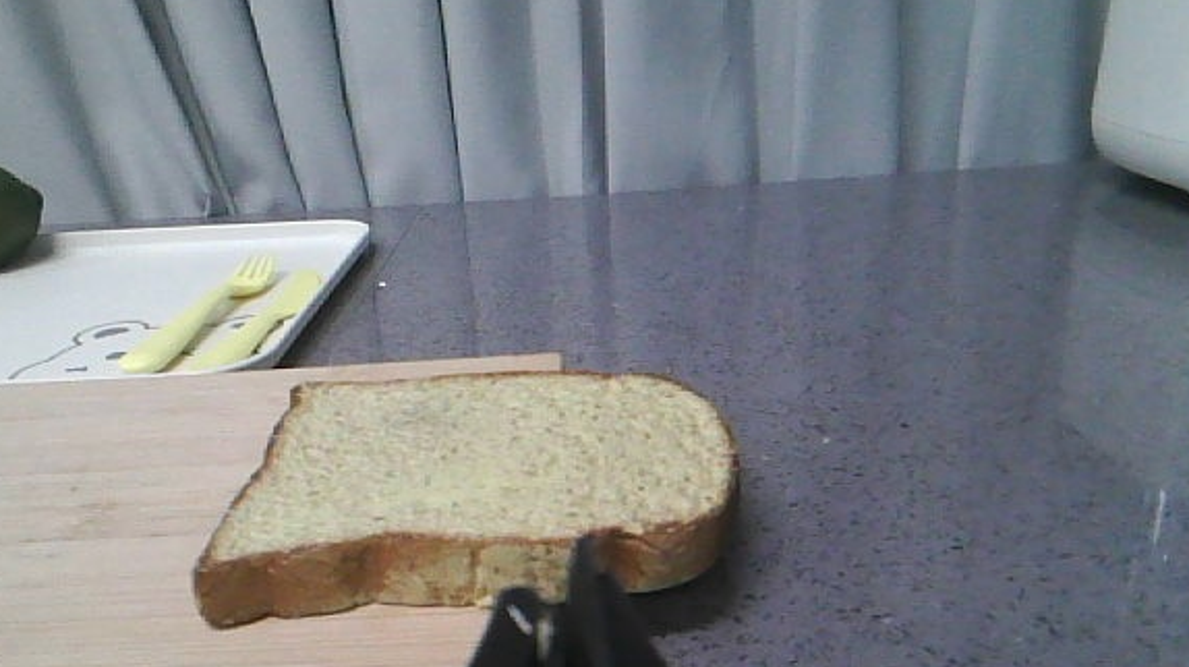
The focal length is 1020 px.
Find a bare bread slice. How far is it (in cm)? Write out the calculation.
Pixel: (450, 489)
Edge pixels: (228, 507), (736, 468)
Apparent size = √((736 - 228)² + (507 - 468)²) = 509 px
Real size ≈ 14.1 cm
Distance = focal length × real size / apparent size = 1020 × 14.1 / 509 = 28.3 cm
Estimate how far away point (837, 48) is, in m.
0.705
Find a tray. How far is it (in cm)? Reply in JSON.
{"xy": [85, 293], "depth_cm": 59.4}
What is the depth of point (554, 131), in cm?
76.3
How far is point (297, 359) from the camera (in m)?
0.481
